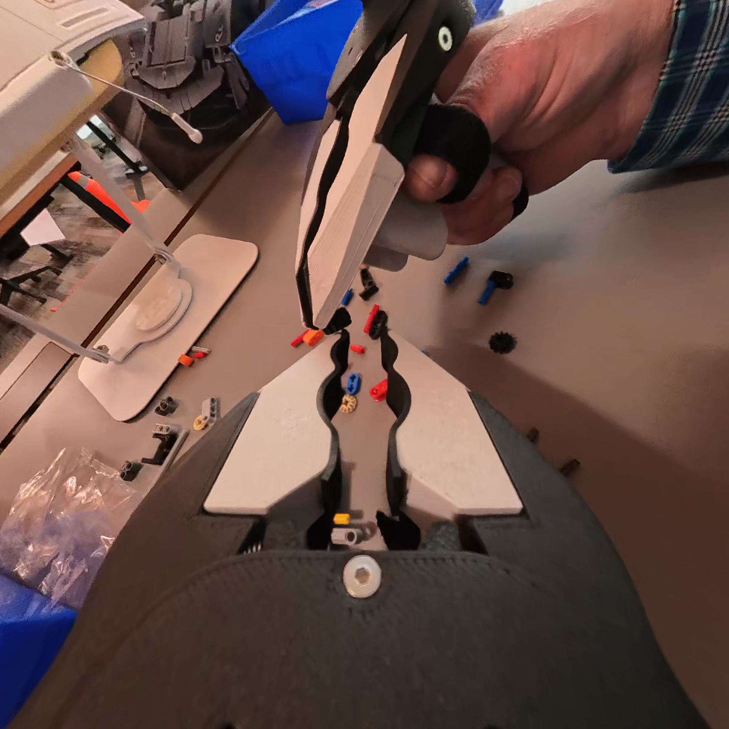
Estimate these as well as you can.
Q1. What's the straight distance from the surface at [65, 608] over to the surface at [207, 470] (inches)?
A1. 10.4 inches

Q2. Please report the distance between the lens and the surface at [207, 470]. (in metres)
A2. 0.071 metres

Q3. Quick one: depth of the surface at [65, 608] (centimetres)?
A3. 21.2 centimetres

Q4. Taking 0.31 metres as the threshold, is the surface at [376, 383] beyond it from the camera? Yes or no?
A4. No

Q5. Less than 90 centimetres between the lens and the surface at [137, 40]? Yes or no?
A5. Yes

